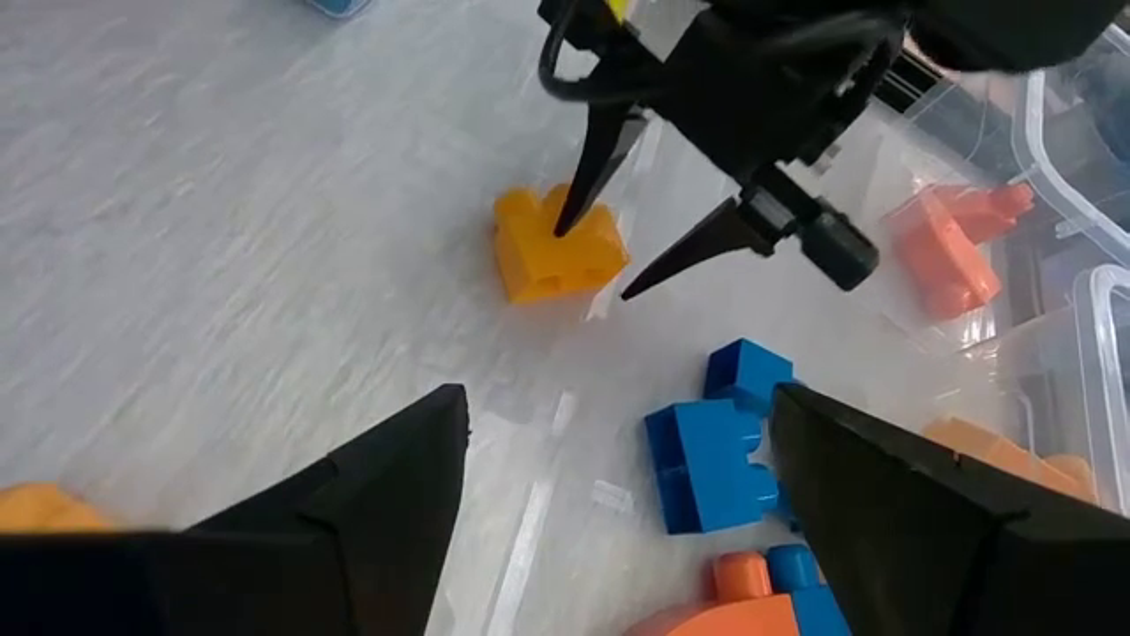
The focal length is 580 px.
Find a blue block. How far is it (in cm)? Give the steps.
Location: (715, 488)
Opposite edges: (699, 401), (725, 527)
Size in pixels = sqrt((725 - 699)**2 + (527 - 401)**2) = 129 px
Actual size ~ 6.3 cm
Depth = focal length * actual size / size in pixels = 580 * 6.3 / 129 = 28.3 cm
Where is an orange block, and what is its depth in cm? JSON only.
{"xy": [41, 509], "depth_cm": 19.2}
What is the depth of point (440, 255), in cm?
31.3
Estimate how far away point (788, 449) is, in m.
0.10
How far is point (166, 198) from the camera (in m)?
0.27
